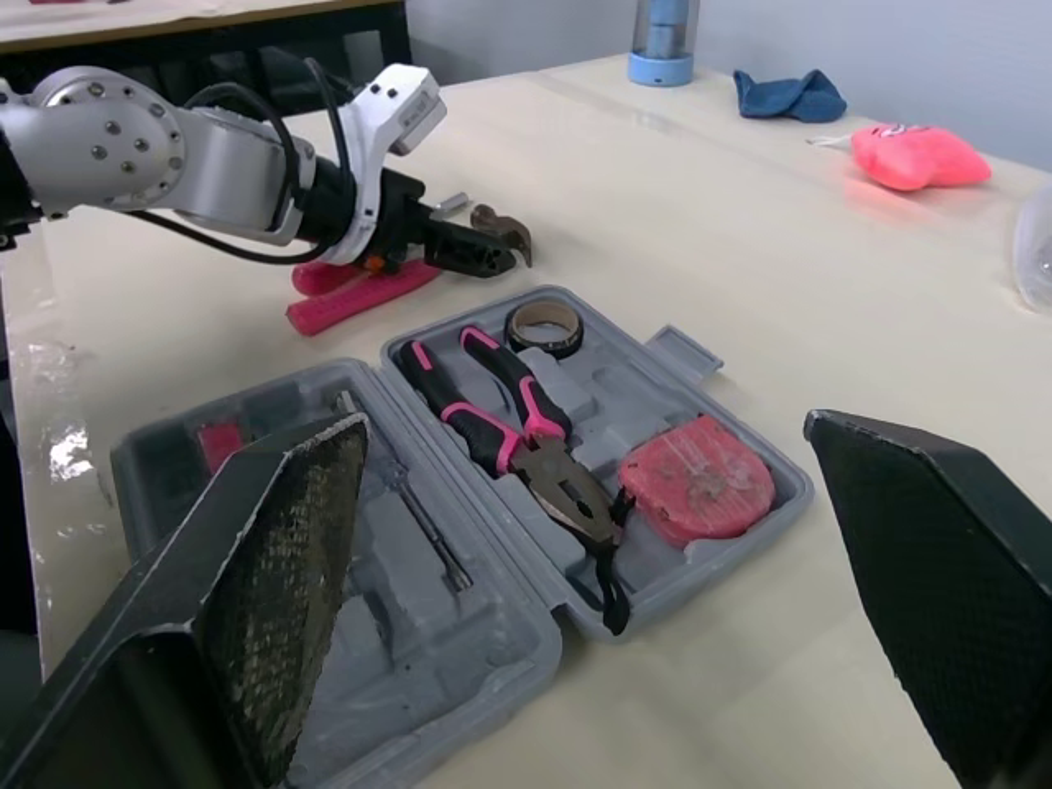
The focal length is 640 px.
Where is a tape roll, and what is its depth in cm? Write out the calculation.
Pixel: (535, 313)
Edges: (506, 320), (582, 334)
Apparent span = √((582 − 506)² + (334 − 320)²) = 77 px
Real span ≈ 4.2 cm
Distance = focal length × real span ÷ apparent span = 640 × 4.2 ÷ 77 = 34.9 cm
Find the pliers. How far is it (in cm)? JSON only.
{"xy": [535, 452], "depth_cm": 27.9}
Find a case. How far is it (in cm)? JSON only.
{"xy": [433, 661], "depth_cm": 22.0}
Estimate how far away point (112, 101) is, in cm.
27.3
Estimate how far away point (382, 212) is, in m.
0.365
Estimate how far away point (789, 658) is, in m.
0.225
